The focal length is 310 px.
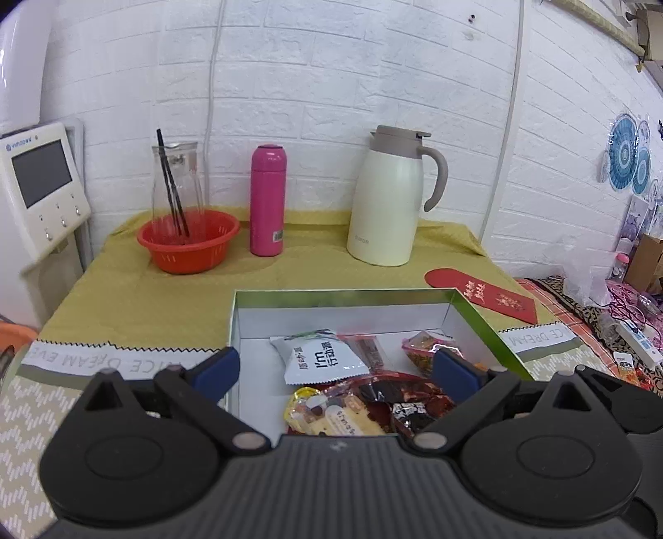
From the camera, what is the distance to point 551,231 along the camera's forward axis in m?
0.81

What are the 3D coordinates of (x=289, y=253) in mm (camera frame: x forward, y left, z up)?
(578, 98, 41)

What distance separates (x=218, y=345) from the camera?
1.101ft

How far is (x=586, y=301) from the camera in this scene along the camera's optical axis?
69.3 cm

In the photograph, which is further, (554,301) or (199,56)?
(554,301)

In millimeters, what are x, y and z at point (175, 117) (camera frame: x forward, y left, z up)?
(468, 316, 299)

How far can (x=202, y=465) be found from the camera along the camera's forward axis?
0.160ft

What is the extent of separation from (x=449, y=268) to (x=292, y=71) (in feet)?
1.63

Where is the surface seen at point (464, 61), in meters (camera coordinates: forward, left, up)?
(0.521, -0.272, 0.474)

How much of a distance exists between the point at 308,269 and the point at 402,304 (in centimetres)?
21.0

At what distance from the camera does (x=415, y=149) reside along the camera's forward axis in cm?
49.9

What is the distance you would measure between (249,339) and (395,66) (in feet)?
1.85

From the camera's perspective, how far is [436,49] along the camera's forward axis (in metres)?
0.50

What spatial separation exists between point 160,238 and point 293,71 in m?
0.38

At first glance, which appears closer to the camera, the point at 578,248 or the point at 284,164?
the point at 284,164

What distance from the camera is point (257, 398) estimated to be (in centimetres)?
28.0

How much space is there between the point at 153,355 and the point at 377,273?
1.301 feet

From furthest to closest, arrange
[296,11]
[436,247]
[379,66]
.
[436,247], [379,66], [296,11]

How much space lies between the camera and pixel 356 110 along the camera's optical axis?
1.788 feet

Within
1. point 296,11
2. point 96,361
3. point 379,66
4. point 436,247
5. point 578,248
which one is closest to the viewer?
point 96,361

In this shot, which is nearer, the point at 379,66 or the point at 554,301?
the point at 379,66

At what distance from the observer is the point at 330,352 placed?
0.981 feet

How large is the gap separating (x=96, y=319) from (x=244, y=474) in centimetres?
42.2
